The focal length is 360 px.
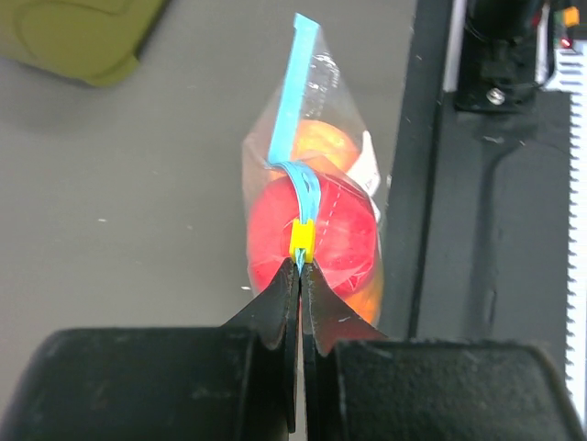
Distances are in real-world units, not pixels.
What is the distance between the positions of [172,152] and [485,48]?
34.0cm

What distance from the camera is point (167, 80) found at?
0.43 meters

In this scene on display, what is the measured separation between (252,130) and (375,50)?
15.8 centimetres

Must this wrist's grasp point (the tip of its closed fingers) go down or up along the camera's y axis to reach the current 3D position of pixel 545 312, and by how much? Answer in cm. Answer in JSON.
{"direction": "down", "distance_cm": 5.6}

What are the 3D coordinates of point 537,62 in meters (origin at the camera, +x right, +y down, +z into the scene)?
(0.227, -0.150, 0.336)

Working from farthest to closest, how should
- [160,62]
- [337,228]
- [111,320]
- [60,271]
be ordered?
1. [160,62]
2. [60,271]
3. [111,320]
4. [337,228]

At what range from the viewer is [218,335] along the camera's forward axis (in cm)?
3.4

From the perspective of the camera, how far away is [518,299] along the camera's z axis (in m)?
0.29

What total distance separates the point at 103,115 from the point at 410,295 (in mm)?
405

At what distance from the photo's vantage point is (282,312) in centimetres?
8.9

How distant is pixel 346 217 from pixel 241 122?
25.3cm

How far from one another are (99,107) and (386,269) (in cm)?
38.8

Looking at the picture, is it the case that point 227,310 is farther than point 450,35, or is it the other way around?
point 450,35

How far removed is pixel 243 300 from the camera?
0.34 m

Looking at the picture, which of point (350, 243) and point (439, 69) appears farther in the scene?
point (439, 69)

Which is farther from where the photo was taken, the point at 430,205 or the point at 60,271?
the point at 60,271

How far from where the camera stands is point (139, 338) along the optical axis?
34 millimetres

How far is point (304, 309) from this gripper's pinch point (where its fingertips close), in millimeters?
55

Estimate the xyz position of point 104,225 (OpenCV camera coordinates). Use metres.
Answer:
(-0.214, 0.005, 0.392)

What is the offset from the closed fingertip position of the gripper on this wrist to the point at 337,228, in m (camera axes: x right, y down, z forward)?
(0.018, -0.016, 0.027)

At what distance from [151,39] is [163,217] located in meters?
0.24

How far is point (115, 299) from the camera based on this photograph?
1.206 ft

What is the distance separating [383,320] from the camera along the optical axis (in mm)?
317

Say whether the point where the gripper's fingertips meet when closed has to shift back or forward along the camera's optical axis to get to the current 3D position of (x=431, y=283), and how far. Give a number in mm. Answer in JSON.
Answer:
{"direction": "forward", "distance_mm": 163}

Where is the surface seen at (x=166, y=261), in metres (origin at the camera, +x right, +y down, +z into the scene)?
(-0.136, 0.041, 0.368)

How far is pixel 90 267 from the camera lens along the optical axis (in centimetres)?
38.2

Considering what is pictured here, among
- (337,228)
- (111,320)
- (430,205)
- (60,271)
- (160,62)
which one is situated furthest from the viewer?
(160,62)
